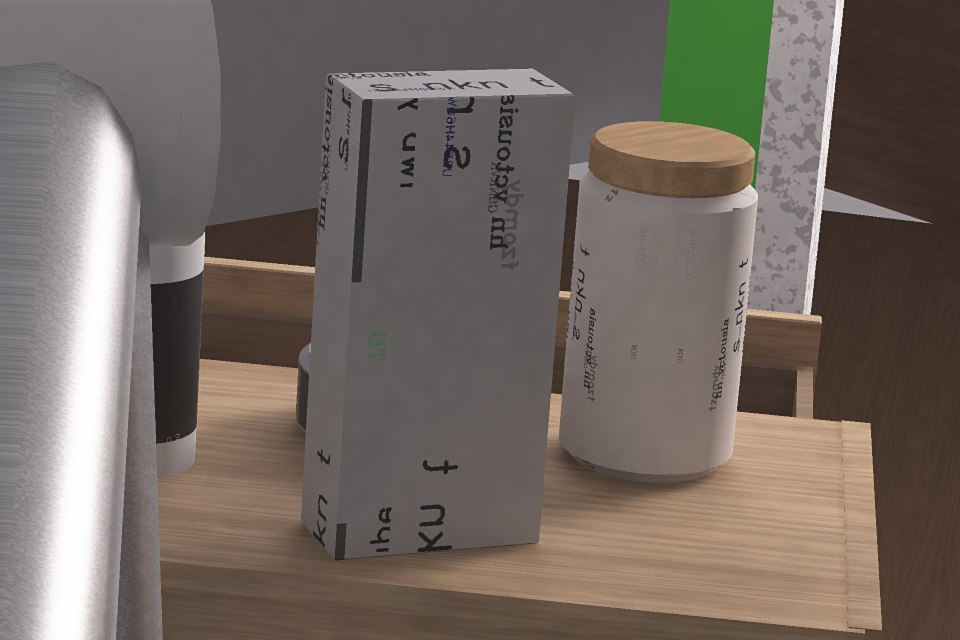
Prompt: How far is the jar seen at 658,301 from the box seen at 434,309?
Response: 0.4 ft

Prompt: Depth of the jar seen at 658,301 from the viewer?
Response: 4.2 ft

Prompt: What's the as-the-crow-flies distance from pixel 332,383 to pixel 175,379?
Response: 0.3 ft

Prompt: Does the camera see pixel 919,105 from a shorter distance than the box seen at 434,309? (yes/no)
Response: no

